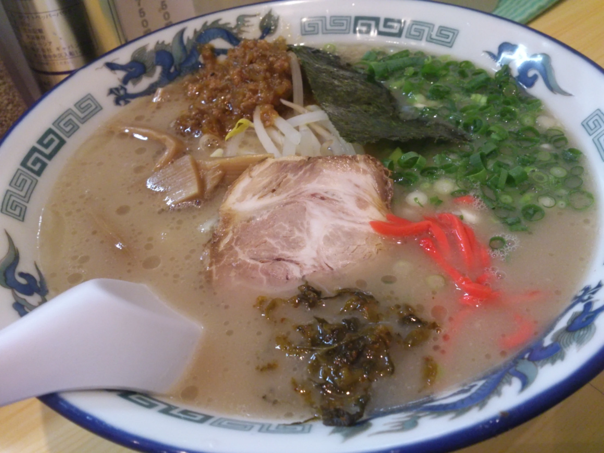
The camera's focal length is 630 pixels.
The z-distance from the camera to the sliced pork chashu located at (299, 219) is 200 millimeters.
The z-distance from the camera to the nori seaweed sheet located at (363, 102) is 240 millimeters.
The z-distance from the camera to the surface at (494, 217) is 202 millimeters.
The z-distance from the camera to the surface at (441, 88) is 244 millimeters.
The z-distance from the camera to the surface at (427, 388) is 163 millimeters.
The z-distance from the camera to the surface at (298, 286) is 189 millimeters.
